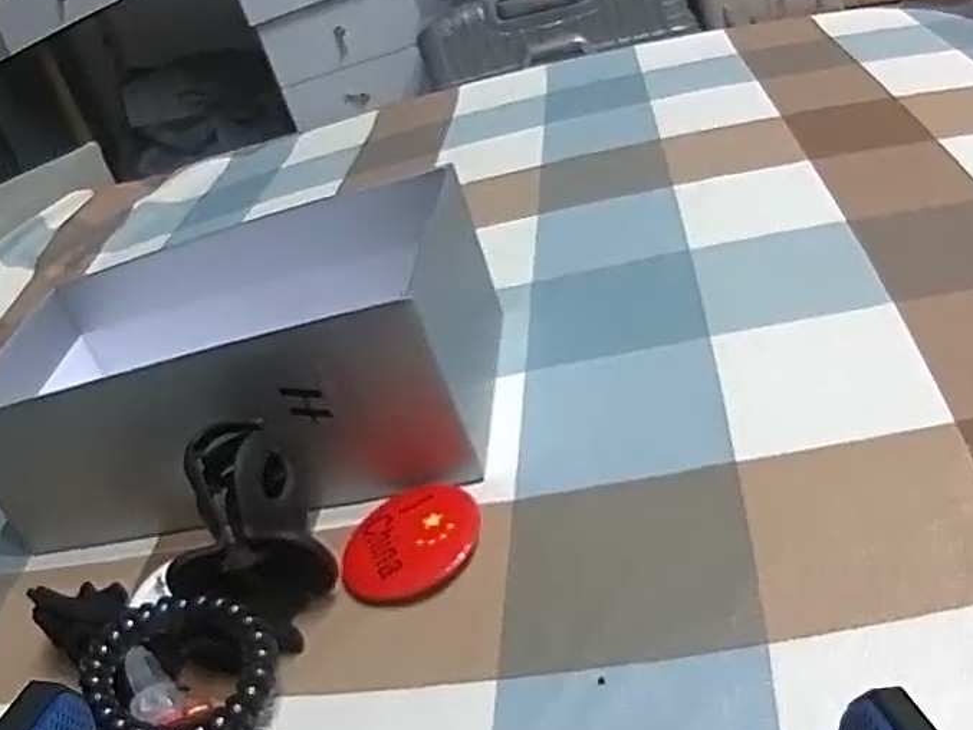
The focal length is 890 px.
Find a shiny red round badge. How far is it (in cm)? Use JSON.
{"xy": [420, 538], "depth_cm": 24.1}
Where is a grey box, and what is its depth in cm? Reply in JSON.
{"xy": [348, 324], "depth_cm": 22.9}
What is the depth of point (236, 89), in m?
1.918
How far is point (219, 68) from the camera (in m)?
1.954
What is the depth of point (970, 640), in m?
0.169
